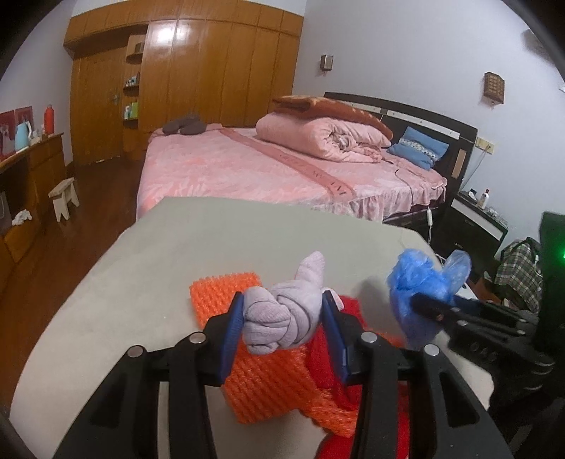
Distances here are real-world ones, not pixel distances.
- How long would a straight line from point [225, 291] to point [278, 267] be? Reply in plain English.
- approx 4.1 in
- Would you say point [225, 291] is behind point [147, 134], depth-wise, from the camera's view? Reply YES or NO.
- NO
- depth check: point [184, 226] vs point [248, 174], which is farther
Reply in plain English.
- I'd go with point [248, 174].
- Which is at a greater distance from the camera, point [278, 267] or point [194, 186]? Reply in plain English.
- That would be point [194, 186].
- Could you tell me how far apart point [147, 134] and point [248, 174] really are? Reply in plain English.
- About 100.1 in.
- From the camera, how far is point [149, 309]? Reply in plain English.
- Around 7.5 in.
- How far from point [149, 309] is point [184, 226]? Reply in plain English.
- 6.5 in or so.
